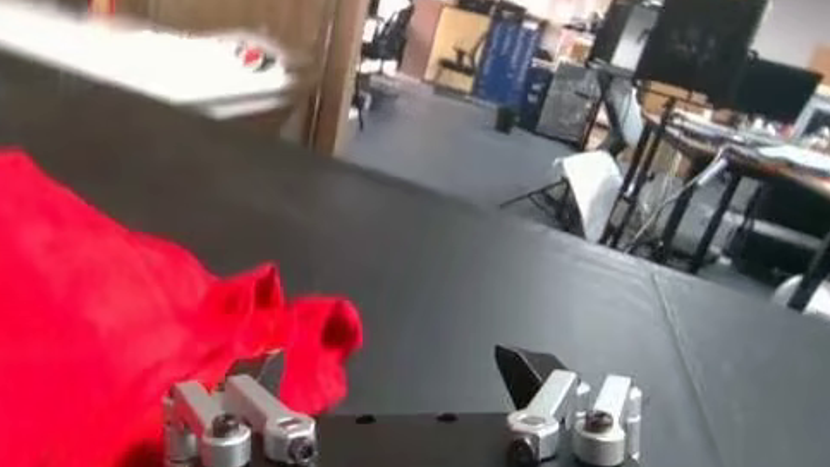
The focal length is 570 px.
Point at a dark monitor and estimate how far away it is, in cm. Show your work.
Location: (777, 90)
Edge pixels: (769, 118), (784, 64)
Size in the image = sqrt((784 - 769)^2 + (118 - 64)^2) = 56 px
True size: about 31.7 cm
Distance = focal length * true size / size in the image = 570 * 31.7 / 56 = 322.7 cm
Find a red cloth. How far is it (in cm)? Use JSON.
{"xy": [12, 320], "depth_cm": 22.2}
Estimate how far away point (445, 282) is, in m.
0.408
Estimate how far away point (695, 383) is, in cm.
35.6
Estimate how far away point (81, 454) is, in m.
0.186
